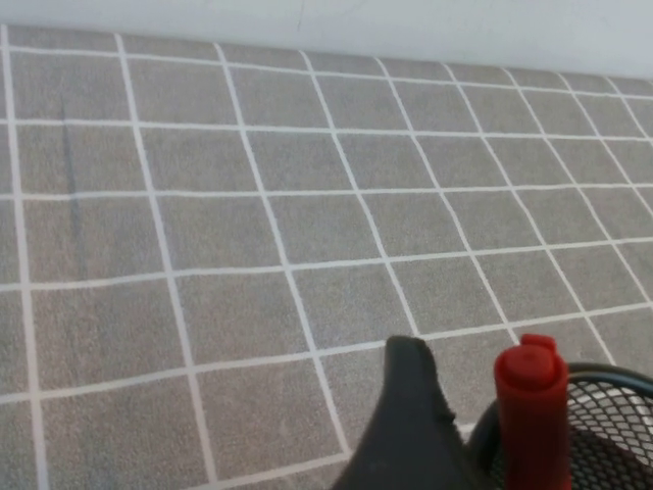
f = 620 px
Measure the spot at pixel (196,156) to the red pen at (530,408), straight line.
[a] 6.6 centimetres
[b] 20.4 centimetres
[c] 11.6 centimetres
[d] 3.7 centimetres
[b] 20.4 centimetres
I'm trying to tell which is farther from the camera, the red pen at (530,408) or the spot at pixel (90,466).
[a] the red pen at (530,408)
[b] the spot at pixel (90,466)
[b] the spot at pixel (90,466)
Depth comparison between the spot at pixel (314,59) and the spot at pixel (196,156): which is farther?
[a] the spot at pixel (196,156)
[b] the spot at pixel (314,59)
[b] the spot at pixel (314,59)
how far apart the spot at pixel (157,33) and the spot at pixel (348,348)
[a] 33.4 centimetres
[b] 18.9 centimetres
[b] 18.9 centimetres
